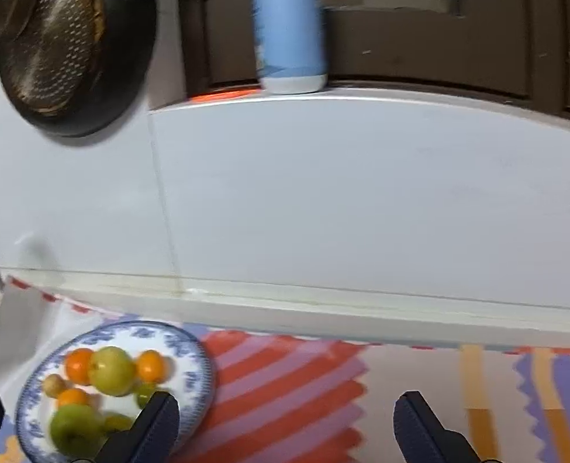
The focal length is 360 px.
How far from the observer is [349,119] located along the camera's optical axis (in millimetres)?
286

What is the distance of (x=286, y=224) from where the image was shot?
339 millimetres

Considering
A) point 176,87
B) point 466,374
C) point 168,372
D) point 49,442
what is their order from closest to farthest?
point 49,442 → point 466,374 → point 168,372 → point 176,87

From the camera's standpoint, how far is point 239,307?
0.37 metres

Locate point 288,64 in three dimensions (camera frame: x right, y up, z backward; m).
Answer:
(0.003, 0.144, -0.286)

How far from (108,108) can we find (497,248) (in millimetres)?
390

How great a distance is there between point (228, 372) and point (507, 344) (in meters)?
0.29

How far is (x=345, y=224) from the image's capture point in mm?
325

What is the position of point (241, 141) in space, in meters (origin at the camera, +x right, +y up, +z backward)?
(-0.038, 0.081, -0.314)

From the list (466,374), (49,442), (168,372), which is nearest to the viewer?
(49,442)

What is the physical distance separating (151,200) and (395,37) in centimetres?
29.7

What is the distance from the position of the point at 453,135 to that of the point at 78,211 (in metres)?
0.41

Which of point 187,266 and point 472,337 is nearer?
point 472,337

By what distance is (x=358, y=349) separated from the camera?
34.2 cm

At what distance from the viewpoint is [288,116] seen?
0.30 m

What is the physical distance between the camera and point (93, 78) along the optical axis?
27.5 centimetres

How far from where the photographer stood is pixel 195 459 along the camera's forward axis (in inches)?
9.41

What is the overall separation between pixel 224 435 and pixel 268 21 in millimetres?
353

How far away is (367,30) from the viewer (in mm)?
311

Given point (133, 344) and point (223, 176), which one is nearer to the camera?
point (223, 176)

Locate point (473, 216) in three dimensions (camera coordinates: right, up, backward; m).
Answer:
(0.167, 0.020, -0.291)

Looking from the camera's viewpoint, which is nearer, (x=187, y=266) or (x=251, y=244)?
(x=251, y=244)

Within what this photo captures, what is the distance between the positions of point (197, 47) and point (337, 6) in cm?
15.1
